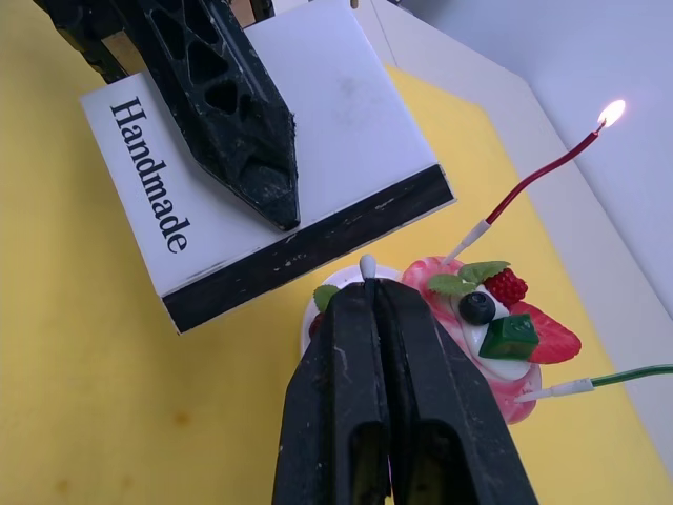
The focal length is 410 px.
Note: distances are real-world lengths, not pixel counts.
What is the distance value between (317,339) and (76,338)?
0.408 feet

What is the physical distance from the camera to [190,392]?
0.167 m

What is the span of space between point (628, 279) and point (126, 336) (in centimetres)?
60.6

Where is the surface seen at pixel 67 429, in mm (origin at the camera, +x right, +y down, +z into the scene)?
(-95, 62, 140)

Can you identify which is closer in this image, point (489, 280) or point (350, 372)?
point (350, 372)

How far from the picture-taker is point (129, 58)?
0.404ft

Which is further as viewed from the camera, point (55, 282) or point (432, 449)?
point (55, 282)

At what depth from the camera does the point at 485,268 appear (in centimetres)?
19.2

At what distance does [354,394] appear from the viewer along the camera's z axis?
62mm

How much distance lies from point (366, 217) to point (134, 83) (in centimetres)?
7.7

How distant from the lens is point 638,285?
0.550 metres

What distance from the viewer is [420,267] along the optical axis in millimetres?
195

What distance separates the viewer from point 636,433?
334 millimetres

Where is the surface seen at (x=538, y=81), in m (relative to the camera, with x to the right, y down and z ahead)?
(0.383, -0.324, 0.771)

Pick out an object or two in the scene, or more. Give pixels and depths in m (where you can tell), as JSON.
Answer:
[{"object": "red candle", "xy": [514, 192]}, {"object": "match", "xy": [368, 267], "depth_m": 0.110}, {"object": "black strip", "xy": [317, 247], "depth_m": 0.110}, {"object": "matchbox", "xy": [337, 137], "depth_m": 0.113}]

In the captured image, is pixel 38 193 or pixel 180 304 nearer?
pixel 180 304

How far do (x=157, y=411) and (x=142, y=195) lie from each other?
9.2 centimetres

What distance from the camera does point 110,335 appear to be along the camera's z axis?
16.2 cm
